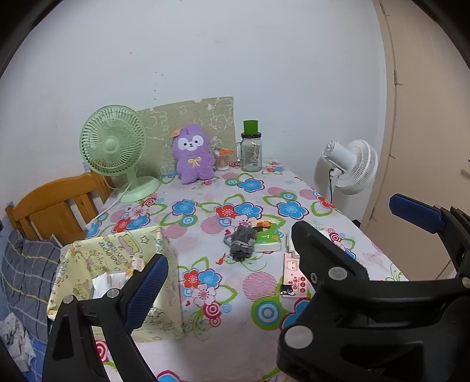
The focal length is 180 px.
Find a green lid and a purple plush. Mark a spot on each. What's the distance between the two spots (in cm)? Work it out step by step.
Green lid: at (251, 127), depth ≈ 57.9 cm
Purple plush: at (193, 157), depth ≈ 58.5 cm
Offset in the image plane ≈ 21.9 cm
Depth offset = 58.5 − 57.9 = 0.6 cm
Distance = √(offset in the image plane² + depth offset²) = √(21.9² + 0.6²) = 21.9 cm
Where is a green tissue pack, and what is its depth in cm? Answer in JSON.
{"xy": [269, 239], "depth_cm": 32.7}
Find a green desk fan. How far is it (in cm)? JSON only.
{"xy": [113, 153], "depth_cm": 40.2}
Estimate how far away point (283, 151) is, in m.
0.802
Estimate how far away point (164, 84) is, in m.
0.520
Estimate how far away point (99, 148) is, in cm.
37.8
